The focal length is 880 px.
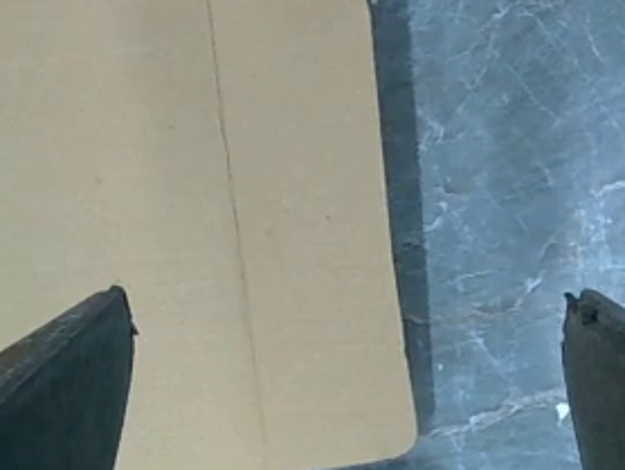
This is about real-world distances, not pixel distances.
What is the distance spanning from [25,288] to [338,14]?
15.5 cm

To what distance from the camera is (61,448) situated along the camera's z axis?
0.378ft

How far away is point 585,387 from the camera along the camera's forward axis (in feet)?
0.442

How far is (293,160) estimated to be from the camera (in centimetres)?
29.3

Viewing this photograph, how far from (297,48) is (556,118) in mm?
88

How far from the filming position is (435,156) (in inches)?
11.61

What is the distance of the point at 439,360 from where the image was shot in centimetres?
30.4

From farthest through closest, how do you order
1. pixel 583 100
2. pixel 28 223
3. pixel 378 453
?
1. pixel 28 223
2. pixel 378 453
3. pixel 583 100

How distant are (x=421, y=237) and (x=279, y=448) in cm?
9.2

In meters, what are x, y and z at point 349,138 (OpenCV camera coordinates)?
(0.012, -0.031, 0.282)

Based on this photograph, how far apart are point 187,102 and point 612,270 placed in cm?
15.5

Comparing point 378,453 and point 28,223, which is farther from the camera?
point 28,223

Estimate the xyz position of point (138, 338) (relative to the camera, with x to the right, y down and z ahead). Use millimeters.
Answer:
(-63, 38, 324)

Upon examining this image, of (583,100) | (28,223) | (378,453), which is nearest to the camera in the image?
(583,100)

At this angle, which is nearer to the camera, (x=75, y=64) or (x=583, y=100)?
(x=583, y=100)

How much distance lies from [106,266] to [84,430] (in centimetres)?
20.3

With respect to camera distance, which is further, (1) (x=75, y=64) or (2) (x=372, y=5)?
(1) (x=75, y=64)

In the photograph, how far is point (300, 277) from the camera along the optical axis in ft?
0.991

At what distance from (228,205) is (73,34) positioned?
0.268 feet

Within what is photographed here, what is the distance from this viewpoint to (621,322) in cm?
12.5

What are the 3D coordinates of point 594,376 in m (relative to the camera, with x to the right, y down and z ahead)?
(0.042, 0.021, 0.130)

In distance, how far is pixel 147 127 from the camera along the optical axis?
1.019 feet

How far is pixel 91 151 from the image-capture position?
0.317 metres
